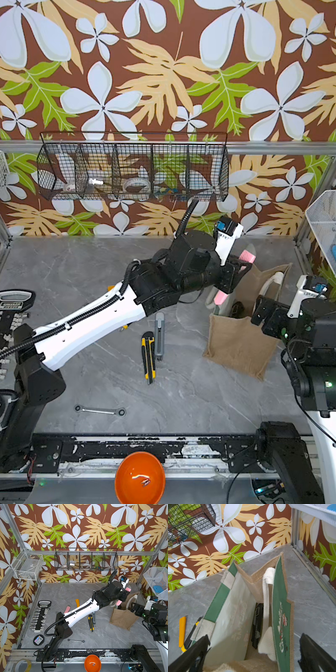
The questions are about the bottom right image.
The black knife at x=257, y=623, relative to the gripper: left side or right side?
right
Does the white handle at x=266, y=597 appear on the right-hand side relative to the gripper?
yes
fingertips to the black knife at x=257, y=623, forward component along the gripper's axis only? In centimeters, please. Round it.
21 centimeters
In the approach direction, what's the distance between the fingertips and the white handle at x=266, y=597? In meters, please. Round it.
0.08 meters
